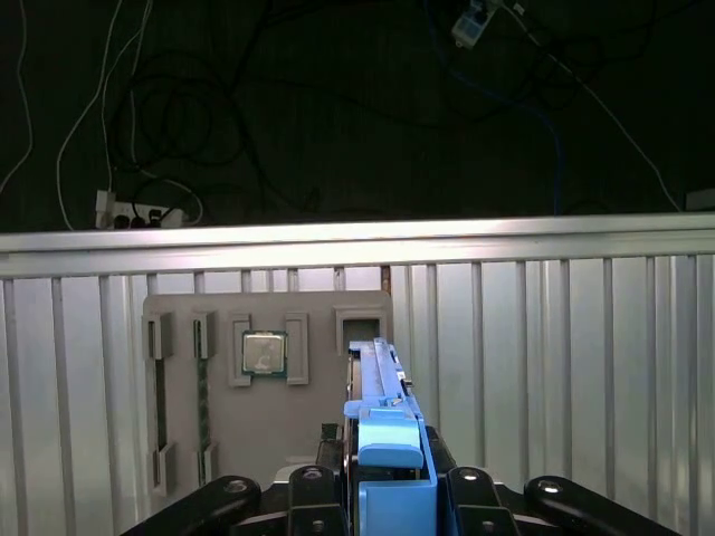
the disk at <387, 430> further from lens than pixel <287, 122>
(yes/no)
no
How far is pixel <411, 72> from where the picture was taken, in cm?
approximately 121.5 centimetres
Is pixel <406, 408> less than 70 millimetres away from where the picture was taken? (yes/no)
no
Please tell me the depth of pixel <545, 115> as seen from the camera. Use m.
approximately 1.239 metres
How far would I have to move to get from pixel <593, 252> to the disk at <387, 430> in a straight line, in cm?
approximately 34.3 centimetres
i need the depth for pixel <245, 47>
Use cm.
approximately 119.2 centimetres
